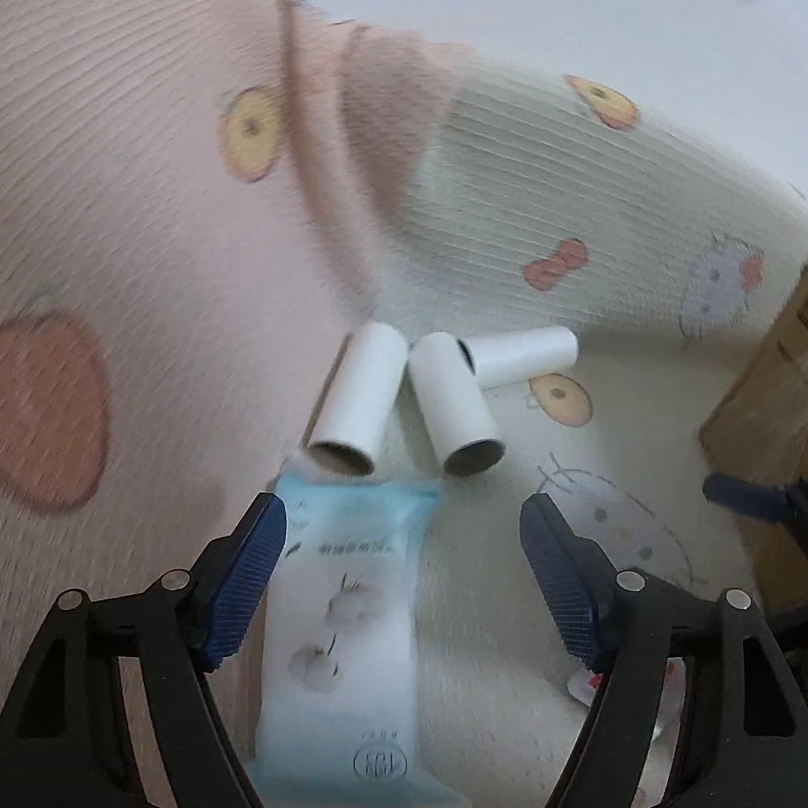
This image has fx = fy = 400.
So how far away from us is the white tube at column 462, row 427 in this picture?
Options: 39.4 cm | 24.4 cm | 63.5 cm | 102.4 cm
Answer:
24.4 cm
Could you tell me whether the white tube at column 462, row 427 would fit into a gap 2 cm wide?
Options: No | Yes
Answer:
No
